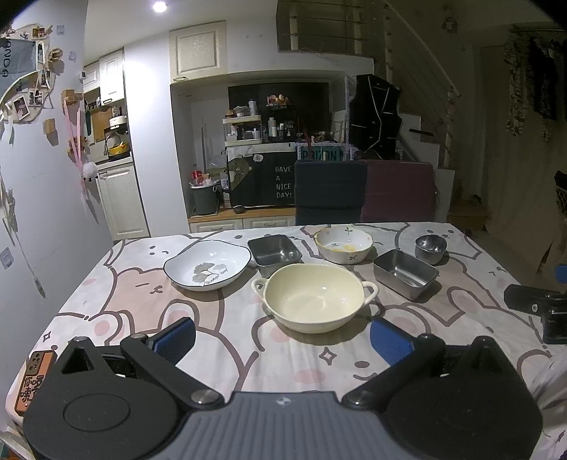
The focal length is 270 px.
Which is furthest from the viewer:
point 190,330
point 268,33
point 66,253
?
point 268,33

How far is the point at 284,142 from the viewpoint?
2.110 metres

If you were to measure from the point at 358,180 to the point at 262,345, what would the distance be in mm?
1148

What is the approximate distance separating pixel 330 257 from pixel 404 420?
595 millimetres

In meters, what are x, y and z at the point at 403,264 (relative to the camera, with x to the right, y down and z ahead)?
(0.287, 0.013, 0.583)

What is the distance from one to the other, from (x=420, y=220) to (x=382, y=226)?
5.538 feet

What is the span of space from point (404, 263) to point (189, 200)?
2.165m

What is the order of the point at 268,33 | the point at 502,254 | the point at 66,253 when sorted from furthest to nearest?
the point at 502,254 > the point at 268,33 > the point at 66,253

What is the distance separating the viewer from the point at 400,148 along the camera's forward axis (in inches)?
80.92

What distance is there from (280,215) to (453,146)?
6.389ft

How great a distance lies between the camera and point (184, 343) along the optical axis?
128 mm

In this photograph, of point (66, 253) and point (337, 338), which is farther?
point (66, 253)

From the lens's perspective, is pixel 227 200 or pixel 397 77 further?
pixel 227 200

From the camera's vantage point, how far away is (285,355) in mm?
406

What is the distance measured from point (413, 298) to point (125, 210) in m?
2.601

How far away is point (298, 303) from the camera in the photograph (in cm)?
51.6

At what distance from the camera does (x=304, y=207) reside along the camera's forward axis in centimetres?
143.2

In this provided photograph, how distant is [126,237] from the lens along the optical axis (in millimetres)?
2415

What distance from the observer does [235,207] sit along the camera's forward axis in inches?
93.45

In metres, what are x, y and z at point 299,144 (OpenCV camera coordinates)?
(0.137, -0.957, 2.073)

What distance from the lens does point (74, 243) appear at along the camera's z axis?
889 mm

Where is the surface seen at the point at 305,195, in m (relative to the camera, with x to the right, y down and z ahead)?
(0.120, -0.341, 1.393)

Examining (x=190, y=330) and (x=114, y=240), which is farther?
(x=114, y=240)
